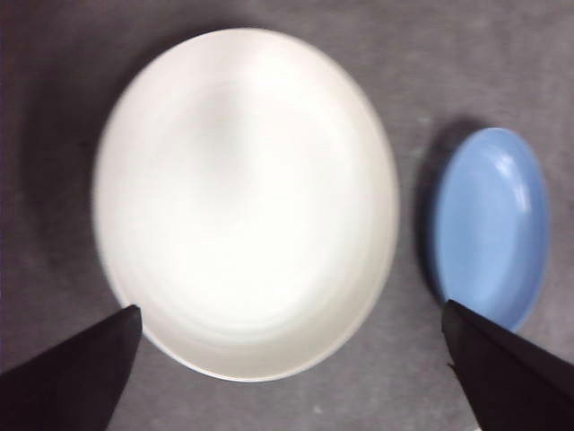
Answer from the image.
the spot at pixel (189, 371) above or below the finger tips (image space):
Below
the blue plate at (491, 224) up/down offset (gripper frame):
Down by 8.2 cm
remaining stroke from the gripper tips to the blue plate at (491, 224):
27.9 cm
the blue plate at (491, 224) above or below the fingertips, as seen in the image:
Above
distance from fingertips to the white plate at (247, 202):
14.1 cm
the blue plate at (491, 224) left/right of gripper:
Right
